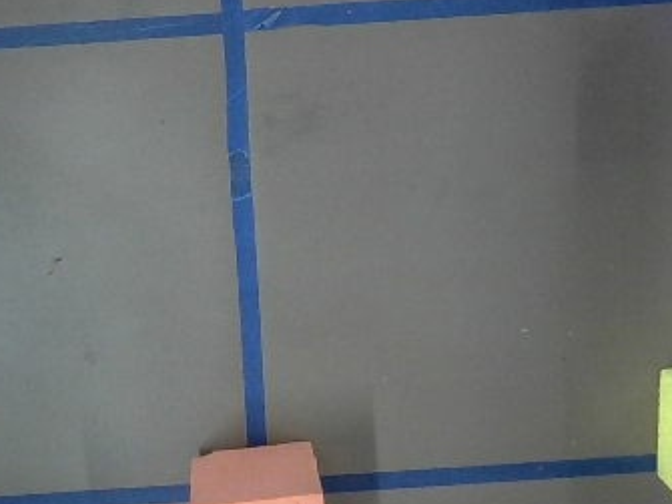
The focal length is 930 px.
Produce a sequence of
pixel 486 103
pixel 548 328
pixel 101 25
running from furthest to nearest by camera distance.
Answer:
pixel 548 328 > pixel 486 103 > pixel 101 25

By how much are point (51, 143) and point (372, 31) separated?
0.531 ft

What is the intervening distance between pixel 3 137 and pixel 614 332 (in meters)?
0.318

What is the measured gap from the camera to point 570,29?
0.451 meters

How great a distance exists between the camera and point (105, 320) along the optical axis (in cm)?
45.8

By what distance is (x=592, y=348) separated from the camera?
0.491 meters

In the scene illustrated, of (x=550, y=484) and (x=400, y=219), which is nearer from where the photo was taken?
(x=400, y=219)

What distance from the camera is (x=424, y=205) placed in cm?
46.3

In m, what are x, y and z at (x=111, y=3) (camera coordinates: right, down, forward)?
(-0.104, -0.116, 0.423)

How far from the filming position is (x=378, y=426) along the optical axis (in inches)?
19.23

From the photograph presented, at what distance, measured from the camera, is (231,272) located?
0.460 metres

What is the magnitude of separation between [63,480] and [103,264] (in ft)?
0.388

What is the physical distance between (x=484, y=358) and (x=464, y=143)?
11.0 centimetres

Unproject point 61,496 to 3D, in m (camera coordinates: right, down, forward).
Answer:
(-0.142, 0.127, 0.478)

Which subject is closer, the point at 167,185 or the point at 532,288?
the point at 167,185

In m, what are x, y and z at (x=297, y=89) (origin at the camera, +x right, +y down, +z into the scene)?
(-0.018, -0.077, 0.442)

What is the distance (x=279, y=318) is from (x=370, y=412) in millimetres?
69

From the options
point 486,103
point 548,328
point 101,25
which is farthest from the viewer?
point 548,328

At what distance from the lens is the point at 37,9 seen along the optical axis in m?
0.419

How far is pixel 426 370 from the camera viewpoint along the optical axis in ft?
1.587

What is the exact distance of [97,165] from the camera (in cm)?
44.0

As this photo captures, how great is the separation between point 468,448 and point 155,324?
17.4 cm

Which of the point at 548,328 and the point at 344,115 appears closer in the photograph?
the point at 344,115
